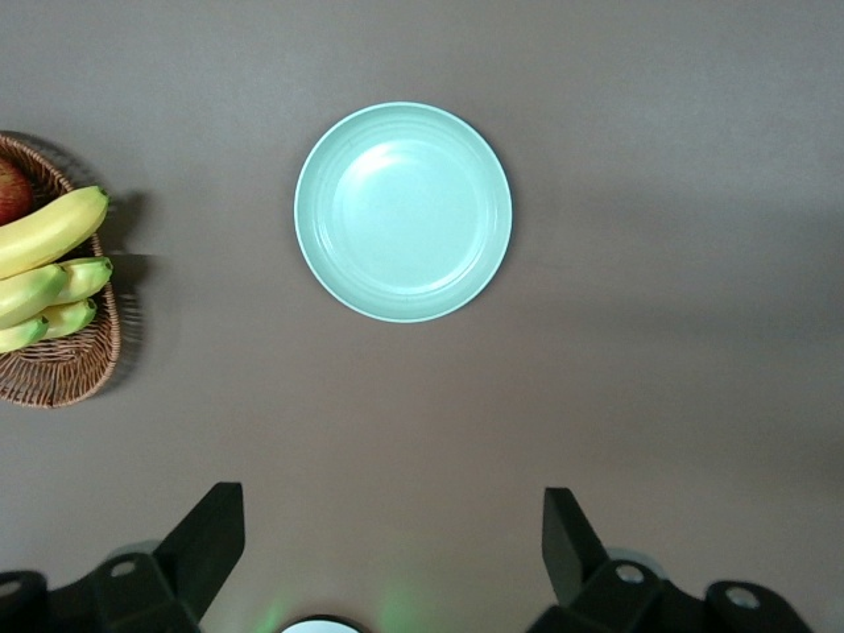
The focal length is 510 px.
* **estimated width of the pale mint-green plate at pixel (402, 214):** 19.7cm
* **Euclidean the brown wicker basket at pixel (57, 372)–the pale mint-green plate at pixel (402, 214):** 41.4cm
